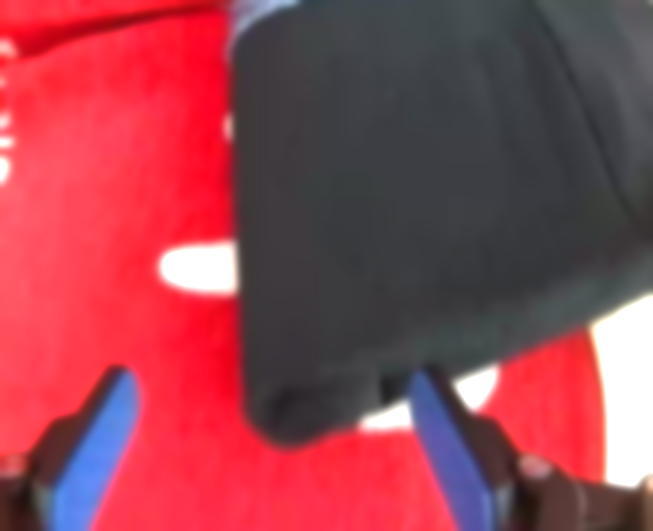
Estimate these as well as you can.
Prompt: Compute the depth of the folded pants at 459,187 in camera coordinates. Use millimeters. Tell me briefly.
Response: Roughly 175 millimetres.

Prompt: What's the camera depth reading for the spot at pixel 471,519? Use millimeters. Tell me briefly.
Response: About 78 millimetres.

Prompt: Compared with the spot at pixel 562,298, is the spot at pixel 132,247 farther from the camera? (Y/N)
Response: Y.

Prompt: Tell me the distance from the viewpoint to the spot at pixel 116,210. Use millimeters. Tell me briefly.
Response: Somewhere near 236 millimetres.

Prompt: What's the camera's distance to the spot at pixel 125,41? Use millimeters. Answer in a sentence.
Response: The camera is 254 millimetres from the spot at pixel 125,41.

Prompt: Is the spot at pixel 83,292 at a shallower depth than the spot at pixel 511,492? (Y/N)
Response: N.

